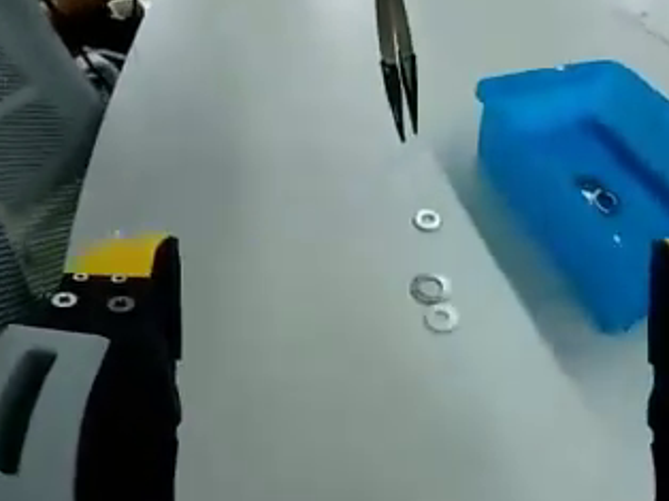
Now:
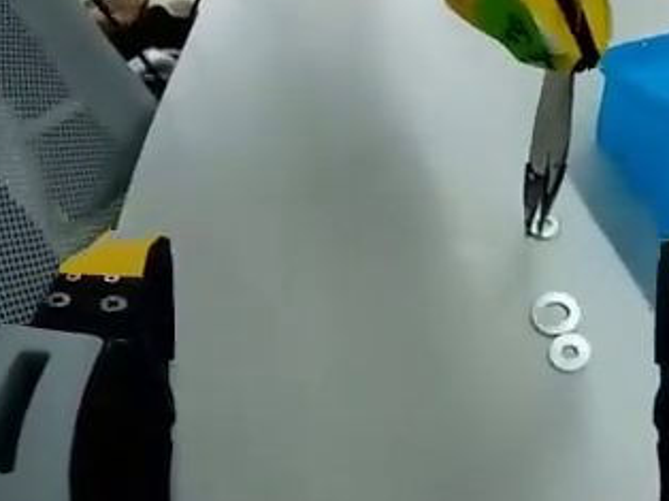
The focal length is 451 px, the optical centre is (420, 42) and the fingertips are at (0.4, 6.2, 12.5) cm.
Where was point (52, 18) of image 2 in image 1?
[14, 25]
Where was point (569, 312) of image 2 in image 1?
[442, 286]
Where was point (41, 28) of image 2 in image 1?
[5, 35]
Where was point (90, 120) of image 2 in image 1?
[45, 116]
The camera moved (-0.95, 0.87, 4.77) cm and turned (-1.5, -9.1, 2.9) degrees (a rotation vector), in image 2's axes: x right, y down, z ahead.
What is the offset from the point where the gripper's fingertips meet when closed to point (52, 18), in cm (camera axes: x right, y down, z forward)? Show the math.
Match in image 1: (14, 25)
Lens distortion: too large to triangulate
Depth by eye ≈ 21.8 cm
Right of the camera ≈ -23.7 cm
Down from the camera ≈ -1.6 cm
Offset = (right, down, depth) − fingertips = (-23.7, -1.6, 21.8) − (0.4, 6.2, 12.5) = (-24.1, -7.8, 9.3) cm
Between the fingers? no
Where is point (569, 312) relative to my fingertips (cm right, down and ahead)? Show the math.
Match in image 1: (442, 286)
Lens distortion: too large to triangulate
Depth by eye ≈ 14.4 cm
Right of the camera ≈ 5.8 cm
Down from the camera ≈ 10.4 cm
Offset = (right, down, depth) − fingertips = (5.8, 10.4, 14.4) − (0.4, 6.2, 12.5) = (5.4, 4.2, 1.9) cm
Between the fingers? no
